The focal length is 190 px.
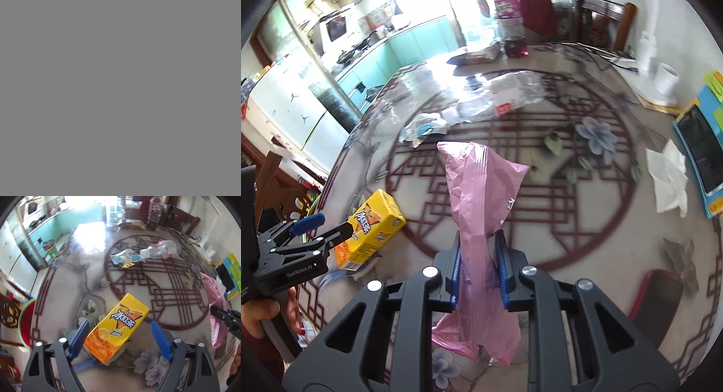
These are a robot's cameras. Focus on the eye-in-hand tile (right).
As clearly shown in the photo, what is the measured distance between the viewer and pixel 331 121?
1310 mm

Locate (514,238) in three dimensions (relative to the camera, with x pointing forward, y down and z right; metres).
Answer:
(0.204, 0.057, 0.039)

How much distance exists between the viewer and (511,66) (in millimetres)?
384

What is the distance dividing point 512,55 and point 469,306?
54.1cm

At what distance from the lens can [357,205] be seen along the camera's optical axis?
290 mm

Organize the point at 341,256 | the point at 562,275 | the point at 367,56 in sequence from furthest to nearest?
the point at 367,56 → the point at 341,256 → the point at 562,275

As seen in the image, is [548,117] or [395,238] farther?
[548,117]

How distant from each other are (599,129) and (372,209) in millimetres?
364

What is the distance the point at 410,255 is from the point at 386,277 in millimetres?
54

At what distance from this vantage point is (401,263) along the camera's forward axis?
0.221 m

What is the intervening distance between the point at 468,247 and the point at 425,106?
0.372 meters

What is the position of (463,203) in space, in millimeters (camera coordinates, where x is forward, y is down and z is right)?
(103, 8, -10)

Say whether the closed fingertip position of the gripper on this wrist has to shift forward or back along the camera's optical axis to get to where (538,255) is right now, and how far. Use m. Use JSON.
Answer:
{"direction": "forward", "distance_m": 0.060}

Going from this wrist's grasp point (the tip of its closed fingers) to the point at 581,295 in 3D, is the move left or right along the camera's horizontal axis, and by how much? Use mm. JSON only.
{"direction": "right", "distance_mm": 41}

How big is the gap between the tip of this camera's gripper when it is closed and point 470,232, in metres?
0.035

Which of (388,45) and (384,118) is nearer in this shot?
(384,118)

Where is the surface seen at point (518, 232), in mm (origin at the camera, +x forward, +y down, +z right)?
(207, 51, 43)

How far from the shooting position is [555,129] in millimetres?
262

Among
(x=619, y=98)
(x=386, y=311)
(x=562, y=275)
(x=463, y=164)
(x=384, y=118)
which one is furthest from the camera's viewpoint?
(x=384, y=118)

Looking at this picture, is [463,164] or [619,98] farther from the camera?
[619,98]

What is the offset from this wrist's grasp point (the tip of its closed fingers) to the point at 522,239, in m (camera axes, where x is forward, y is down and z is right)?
(0.073, 0.021, 0.046)

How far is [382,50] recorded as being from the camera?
5.787 ft

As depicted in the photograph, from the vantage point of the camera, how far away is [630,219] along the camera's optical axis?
17.5 cm

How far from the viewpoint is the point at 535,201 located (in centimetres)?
21.9

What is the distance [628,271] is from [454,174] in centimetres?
22.0

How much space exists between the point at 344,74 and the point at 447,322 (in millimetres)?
2346

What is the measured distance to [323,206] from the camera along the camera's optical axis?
0.324 m
